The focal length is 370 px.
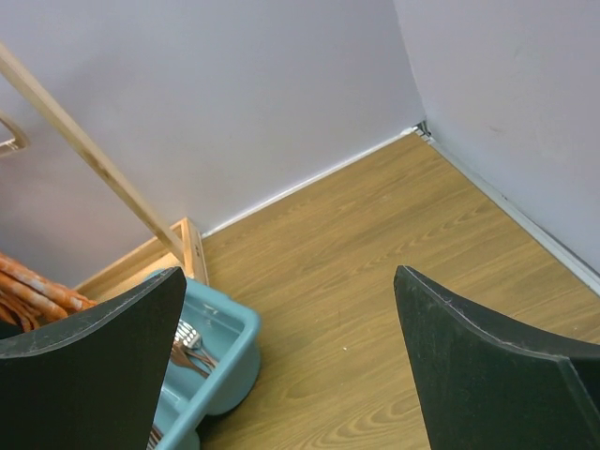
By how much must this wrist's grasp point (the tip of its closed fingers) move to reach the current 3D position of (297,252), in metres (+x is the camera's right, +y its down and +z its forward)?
(-0.003, 0.026, 0.505)

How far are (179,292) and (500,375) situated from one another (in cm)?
11.3

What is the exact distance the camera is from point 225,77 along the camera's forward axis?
2.260 feet

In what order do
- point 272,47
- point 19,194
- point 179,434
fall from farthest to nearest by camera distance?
point 19,194
point 272,47
point 179,434

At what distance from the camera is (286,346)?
516mm

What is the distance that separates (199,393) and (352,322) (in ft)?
0.692

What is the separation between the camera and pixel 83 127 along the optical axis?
0.694m

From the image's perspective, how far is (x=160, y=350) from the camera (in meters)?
0.124

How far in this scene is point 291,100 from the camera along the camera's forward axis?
0.733 m

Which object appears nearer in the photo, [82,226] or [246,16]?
[246,16]

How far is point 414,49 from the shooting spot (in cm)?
68.2

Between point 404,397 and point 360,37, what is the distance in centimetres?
61.7

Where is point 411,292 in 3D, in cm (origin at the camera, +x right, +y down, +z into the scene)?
(3.7, 2.2, 12.6)

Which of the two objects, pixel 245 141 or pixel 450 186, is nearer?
pixel 450 186

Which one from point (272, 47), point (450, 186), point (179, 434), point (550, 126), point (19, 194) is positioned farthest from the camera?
point (19, 194)

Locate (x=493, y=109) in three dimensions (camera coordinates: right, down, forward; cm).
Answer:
(27.3, -16.8, 52.0)

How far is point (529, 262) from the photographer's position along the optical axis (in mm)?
443

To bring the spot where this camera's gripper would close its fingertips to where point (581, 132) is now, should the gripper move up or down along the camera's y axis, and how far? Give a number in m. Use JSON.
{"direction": "up", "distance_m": 0.118}

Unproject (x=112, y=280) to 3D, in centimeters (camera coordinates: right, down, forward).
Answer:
(-44.2, 12.5, 84.9)

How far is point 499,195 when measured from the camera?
1.962 feet

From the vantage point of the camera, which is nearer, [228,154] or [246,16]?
[246,16]

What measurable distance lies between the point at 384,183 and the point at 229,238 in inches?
13.58

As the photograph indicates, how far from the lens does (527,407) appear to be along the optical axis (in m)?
0.061

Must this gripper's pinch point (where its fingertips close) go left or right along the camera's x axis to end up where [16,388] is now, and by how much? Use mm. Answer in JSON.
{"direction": "left", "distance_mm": 43}

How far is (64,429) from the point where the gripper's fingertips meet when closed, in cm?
8.8

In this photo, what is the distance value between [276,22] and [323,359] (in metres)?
0.571

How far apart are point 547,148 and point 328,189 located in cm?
39.9
